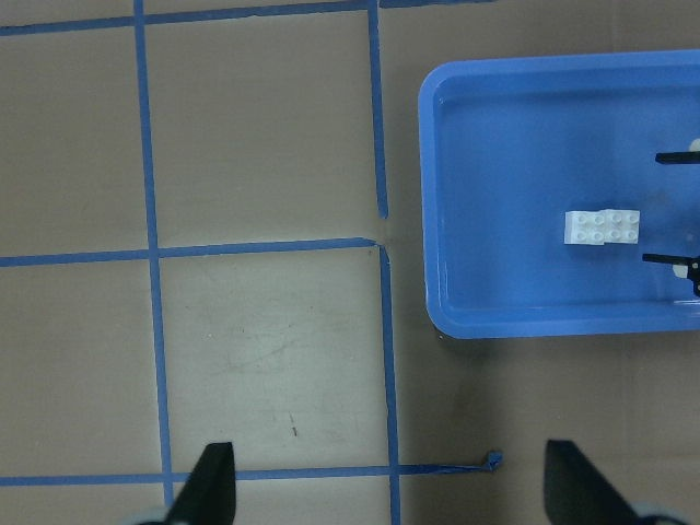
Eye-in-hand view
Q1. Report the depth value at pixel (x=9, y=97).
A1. 21.1 inches

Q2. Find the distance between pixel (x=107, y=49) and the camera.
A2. 20.9 inches

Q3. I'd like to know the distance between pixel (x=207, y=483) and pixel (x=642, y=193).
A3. 20.7 inches

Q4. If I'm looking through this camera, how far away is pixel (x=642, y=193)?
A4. 20.1 inches

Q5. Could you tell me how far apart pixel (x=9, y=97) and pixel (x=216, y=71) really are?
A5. 8.8 inches

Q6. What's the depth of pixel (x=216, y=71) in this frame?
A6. 20.7 inches

